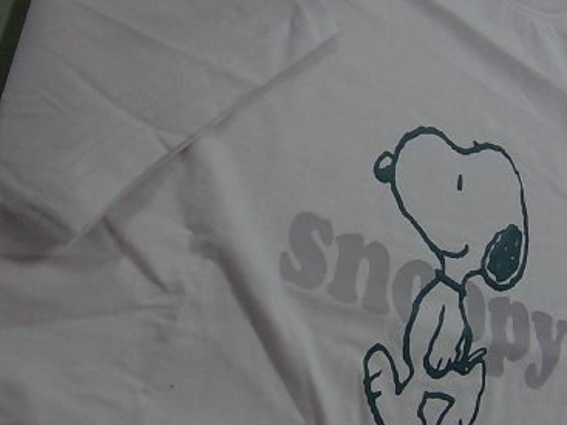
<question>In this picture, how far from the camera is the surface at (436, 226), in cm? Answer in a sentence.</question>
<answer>The surface at (436, 226) sits 37.8 cm from the camera.</answer>
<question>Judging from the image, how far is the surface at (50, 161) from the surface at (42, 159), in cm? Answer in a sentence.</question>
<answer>Going straight from the surface at (50, 161) to the surface at (42, 159) covers 0.3 cm.</answer>
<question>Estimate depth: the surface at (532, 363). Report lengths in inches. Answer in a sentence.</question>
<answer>The distance from the camera to the surface at (532, 363) is 16.3 in.</answer>
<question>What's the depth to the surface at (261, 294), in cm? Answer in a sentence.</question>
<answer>The camera sees the surface at (261, 294) at a depth of 31.1 cm.</answer>
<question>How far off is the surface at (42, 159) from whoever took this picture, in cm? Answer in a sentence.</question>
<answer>The surface at (42, 159) is at a depth of 26.0 cm.</answer>
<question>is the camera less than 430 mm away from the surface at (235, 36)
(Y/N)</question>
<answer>Y.</answer>
